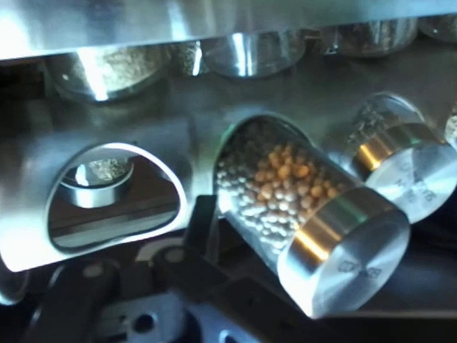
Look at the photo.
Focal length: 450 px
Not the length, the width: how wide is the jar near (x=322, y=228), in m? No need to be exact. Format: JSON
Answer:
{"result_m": 0.04}
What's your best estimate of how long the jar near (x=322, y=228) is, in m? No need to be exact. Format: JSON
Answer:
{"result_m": 0.07}
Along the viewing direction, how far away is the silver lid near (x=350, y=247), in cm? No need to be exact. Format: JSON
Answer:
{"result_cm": 13}
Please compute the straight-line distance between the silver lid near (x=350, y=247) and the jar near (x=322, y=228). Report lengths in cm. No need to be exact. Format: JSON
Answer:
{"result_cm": 1}
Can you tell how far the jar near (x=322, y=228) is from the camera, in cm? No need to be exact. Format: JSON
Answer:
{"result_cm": 13}
